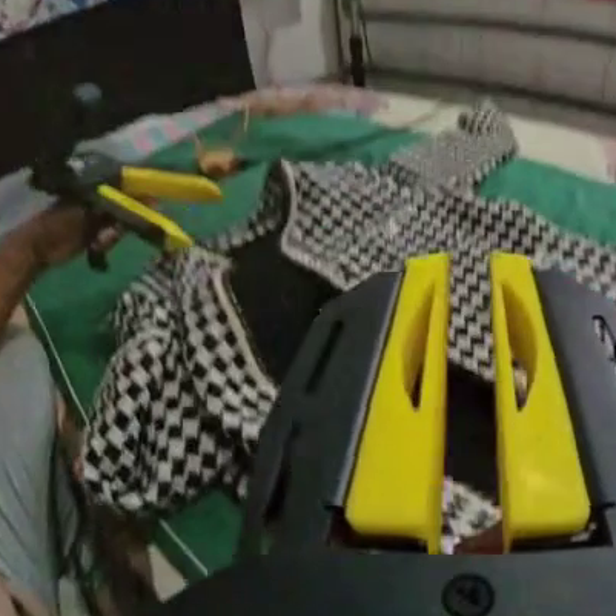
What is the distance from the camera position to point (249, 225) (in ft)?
2.400

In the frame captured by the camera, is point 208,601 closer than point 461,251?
Yes

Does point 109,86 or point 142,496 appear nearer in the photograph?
point 142,496

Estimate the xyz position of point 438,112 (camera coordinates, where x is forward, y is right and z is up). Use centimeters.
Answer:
(98.5, 30.5, 49.6)

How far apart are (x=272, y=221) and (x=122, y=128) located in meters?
0.885

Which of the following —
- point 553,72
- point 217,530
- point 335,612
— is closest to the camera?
point 335,612

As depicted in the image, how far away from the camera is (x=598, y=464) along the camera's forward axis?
5.7cm

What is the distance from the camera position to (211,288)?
0.472 metres

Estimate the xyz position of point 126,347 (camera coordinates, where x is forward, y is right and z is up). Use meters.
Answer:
(0.451, -0.191, -0.042)

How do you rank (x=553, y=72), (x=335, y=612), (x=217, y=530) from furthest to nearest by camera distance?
(x=553, y=72), (x=217, y=530), (x=335, y=612)

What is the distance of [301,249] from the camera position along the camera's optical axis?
64.4 cm

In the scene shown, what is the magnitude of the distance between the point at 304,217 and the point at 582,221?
436mm

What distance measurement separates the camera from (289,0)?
1.525 m

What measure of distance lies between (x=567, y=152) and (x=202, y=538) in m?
0.899

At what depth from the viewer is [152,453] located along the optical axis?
0.416 metres

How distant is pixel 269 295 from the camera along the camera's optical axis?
590mm

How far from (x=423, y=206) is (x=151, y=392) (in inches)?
18.45

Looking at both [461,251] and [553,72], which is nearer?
[461,251]

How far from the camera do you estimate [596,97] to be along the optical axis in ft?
3.541

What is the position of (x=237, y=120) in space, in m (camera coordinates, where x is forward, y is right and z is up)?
(1.180, -0.226, 0.511)

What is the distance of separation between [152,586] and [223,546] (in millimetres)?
102

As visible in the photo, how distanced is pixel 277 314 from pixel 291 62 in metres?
1.518

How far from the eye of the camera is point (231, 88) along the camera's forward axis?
4.799 ft
